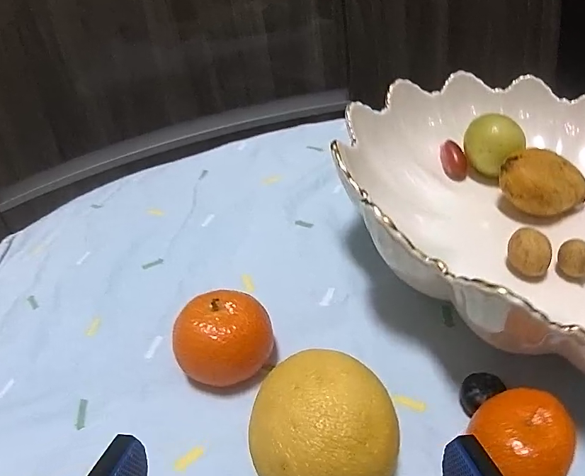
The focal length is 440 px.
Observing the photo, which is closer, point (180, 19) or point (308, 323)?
point (308, 323)

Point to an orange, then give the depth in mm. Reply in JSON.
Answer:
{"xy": [222, 338], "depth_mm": 181}

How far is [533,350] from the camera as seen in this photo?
150 mm

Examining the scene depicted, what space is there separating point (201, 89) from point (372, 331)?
510 millimetres

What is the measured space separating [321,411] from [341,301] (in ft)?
0.355

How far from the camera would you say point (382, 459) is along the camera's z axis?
124mm

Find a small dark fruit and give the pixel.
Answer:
(479,391)

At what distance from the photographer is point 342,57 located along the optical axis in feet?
2.090

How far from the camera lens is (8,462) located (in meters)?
0.162

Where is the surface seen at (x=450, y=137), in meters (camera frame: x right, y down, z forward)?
(0.121, -0.083, 0.320)

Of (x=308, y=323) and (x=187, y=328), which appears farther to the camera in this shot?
(x=308, y=323)

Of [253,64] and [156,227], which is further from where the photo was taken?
[253,64]

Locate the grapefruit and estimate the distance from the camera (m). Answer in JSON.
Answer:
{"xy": [324, 430], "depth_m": 0.123}

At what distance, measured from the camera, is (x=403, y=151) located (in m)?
0.300

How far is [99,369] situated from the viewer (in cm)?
20.8

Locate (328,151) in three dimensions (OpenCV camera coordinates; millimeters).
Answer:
(31, -76, 375)

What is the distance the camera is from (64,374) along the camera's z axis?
207mm

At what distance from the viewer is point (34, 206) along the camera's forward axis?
617mm

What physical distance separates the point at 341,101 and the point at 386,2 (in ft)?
0.600

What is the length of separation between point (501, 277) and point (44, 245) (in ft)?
1.089
